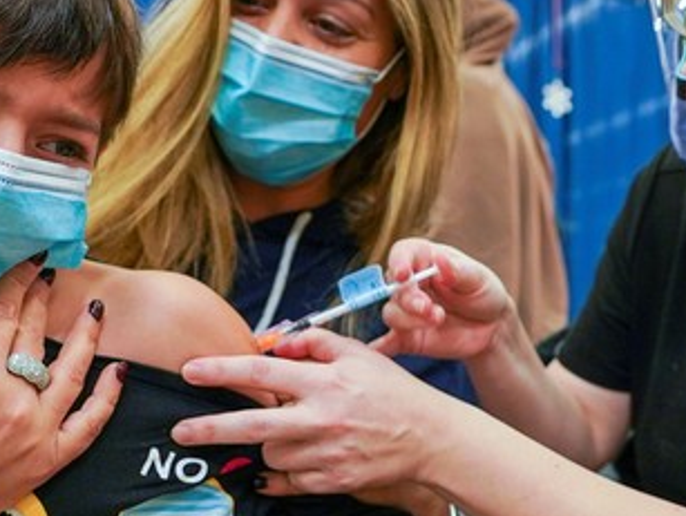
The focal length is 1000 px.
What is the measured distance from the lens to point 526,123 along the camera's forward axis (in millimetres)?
3287

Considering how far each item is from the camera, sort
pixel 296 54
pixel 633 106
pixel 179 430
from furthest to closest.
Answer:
pixel 633 106
pixel 296 54
pixel 179 430

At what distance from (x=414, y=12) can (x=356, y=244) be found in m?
0.34

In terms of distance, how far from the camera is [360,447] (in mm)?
991

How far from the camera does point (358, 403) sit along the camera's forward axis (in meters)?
1.00

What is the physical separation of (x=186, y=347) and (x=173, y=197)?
397 mm

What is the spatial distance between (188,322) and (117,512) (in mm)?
208

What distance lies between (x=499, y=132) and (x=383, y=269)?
183 centimetres

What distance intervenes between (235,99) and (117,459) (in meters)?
0.56

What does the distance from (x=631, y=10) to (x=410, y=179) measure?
3.78 m

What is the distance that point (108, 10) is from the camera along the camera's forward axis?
39.5 inches

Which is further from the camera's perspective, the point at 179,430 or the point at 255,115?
the point at 255,115

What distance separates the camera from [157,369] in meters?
1.01

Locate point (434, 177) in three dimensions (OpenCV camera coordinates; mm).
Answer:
(136, -117, 1479)

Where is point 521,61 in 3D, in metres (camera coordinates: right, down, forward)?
(0.84, -0.91, 4.69)

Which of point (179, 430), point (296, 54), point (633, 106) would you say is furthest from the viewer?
point (633, 106)

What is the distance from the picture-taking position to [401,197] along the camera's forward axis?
1.44 meters

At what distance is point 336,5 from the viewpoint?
135cm

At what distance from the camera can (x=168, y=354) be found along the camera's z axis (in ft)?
3.39

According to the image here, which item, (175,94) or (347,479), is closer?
(347,479)

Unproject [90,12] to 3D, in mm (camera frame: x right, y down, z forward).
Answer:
(-239, -232, 973)

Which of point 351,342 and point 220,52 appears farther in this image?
point 220,52

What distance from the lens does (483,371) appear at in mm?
1364
